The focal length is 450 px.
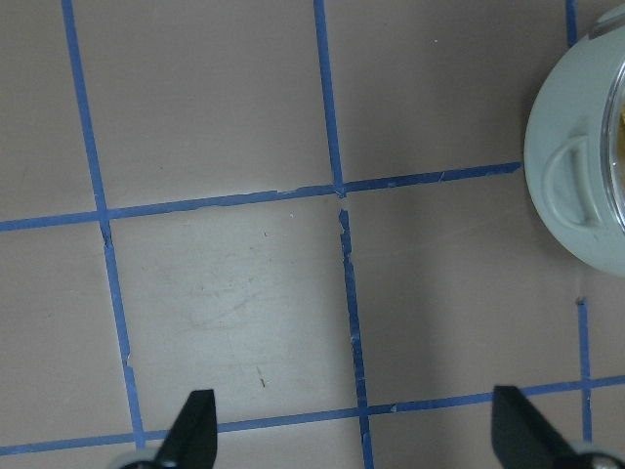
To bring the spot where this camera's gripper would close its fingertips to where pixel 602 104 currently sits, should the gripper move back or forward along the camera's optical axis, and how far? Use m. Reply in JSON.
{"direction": "forward", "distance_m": 0.160}

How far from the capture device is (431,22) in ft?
1.42

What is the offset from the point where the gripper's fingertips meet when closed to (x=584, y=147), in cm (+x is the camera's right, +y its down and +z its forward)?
(18.3, -12.2, 16.8)

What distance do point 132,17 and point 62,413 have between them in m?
0.41

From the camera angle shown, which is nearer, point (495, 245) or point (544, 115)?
point (544, 115)

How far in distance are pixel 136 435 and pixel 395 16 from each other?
501 mm

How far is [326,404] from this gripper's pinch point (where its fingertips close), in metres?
0.34

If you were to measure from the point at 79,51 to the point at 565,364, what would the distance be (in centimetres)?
58.3

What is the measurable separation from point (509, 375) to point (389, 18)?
0.38 meters

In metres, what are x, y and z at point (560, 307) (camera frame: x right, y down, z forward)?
(0.252, 0.076, 0.468)

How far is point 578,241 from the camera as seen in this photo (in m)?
0.36

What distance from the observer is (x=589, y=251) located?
0.36m

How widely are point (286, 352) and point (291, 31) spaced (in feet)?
1.05

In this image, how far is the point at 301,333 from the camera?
0.47 m

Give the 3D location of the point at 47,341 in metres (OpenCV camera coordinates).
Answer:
(-0.278, 0.111, 0.464)

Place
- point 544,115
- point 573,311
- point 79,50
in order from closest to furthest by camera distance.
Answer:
point 544,115
point 79,50
point 573,311

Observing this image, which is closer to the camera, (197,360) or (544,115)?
(544,115)

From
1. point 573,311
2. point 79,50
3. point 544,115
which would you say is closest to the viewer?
point 544,115

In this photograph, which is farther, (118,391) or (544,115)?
(118,391)

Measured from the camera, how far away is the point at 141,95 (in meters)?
0.44

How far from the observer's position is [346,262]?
459mm

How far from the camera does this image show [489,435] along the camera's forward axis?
483 millimetres

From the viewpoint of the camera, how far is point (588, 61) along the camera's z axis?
0.35m

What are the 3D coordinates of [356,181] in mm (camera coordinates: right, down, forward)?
(40, -52, 450)

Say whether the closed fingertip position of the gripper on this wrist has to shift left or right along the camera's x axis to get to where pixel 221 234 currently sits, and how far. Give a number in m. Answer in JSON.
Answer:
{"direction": "left", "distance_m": 0.108}

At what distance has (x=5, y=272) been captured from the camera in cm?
45.5

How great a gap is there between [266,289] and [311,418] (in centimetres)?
14.7
